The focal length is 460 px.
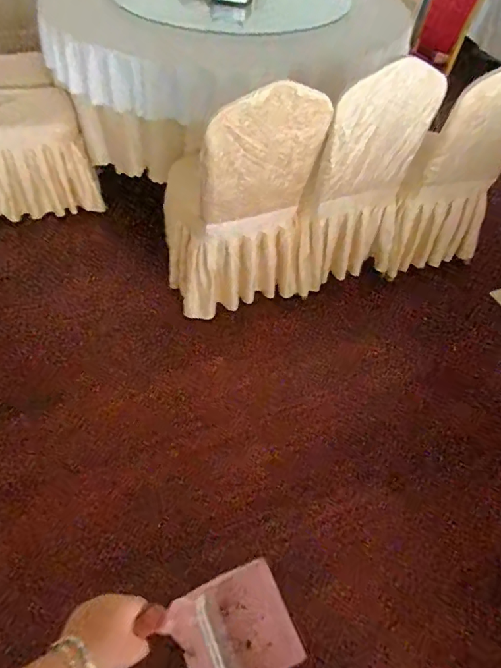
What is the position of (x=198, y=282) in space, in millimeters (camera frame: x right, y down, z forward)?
(-213, -211, 1875)

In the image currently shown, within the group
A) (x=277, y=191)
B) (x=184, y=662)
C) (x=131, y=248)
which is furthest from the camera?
(x=131, y=248)

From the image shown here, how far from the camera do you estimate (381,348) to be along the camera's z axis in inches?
89.92

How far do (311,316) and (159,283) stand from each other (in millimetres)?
909

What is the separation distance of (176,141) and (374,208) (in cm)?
92.2

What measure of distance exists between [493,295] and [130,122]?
6.063 ft

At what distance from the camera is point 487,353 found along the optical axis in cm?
217.9

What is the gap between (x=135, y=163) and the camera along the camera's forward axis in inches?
86.30

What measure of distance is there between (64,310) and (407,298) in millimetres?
1888

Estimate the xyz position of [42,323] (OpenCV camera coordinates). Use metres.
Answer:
(-1.196, -0.063, 2.647)

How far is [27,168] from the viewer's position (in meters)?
2.142

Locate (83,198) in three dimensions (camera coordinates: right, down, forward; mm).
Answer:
(-864, -700, 2381)

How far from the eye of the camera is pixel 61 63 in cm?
198.6

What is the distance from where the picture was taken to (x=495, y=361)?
7.039 ft

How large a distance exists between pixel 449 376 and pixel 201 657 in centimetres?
167.3

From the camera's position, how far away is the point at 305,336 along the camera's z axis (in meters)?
2.216

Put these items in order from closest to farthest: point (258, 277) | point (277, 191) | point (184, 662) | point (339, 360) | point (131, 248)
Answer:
point (184, 662) → point (277, 191) → point (258, 277) → point (339, 360) → point (131, 248)

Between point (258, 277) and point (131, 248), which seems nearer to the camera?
point (258, 277)

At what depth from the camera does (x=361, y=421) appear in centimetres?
224.0

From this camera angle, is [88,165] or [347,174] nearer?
[347,174]

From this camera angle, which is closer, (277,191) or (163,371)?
(277,191)

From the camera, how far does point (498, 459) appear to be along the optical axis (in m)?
2.035

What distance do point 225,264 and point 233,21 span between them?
1.372 m
